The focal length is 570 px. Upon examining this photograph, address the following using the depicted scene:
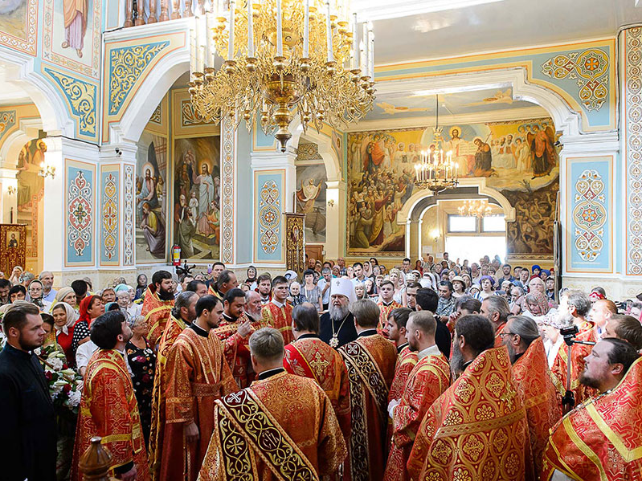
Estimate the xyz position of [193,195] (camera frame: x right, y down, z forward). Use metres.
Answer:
(-3.56, -1.26, 15.85)

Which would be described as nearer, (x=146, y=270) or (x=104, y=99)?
(x=104, y=99)

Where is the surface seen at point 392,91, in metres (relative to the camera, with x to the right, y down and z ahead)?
(1.49, -3.12, 11.83)

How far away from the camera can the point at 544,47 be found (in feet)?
34.7

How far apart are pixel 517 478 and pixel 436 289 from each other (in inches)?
287

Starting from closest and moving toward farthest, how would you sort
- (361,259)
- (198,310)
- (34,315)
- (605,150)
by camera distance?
1. (34,315)
2. (198,310)
3. (605,150)
4. (361,259)

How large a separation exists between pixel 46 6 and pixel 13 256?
638 cm

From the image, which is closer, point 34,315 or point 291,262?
point 34,315

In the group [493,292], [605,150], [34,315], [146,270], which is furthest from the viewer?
[146,270]

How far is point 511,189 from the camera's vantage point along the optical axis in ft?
56.2

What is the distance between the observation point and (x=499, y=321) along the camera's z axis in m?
4.69

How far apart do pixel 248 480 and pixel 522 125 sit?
16257mm

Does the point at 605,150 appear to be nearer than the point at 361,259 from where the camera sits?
Yes

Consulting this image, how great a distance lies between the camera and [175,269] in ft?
49.3

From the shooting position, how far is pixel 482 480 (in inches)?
113

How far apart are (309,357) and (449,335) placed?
1613 millimetres

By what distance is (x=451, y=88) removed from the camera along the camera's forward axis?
1140cm

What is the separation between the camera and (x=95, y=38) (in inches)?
443

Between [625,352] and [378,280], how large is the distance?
7.30m

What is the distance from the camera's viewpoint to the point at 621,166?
9.69m

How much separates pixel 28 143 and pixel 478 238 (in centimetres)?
1928

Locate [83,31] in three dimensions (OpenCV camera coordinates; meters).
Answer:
(-4.59, -4.03, 10.98)

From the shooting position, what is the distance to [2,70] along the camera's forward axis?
13.0 meters
